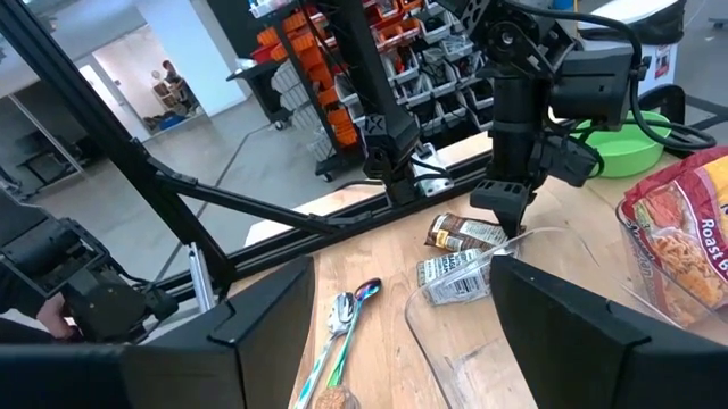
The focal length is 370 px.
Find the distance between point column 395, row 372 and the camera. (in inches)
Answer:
Roughly 15.9 in.
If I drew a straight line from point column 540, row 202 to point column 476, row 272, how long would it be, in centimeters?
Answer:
Roughly 18.2 cm.
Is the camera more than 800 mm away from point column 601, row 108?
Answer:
No.
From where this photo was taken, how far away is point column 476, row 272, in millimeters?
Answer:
Roughly 419 mm.
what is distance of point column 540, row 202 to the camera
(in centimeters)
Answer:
Roughly 52.5 cm.
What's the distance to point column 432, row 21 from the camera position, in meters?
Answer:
Roughly 1.921 m.
